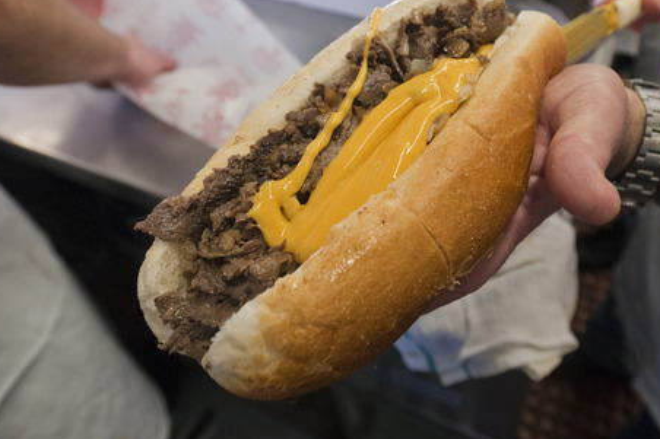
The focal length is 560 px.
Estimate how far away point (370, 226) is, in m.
0.282
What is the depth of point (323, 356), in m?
0.276
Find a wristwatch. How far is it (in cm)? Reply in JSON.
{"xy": [650, 148], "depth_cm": 33.3}
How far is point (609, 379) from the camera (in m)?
0.719
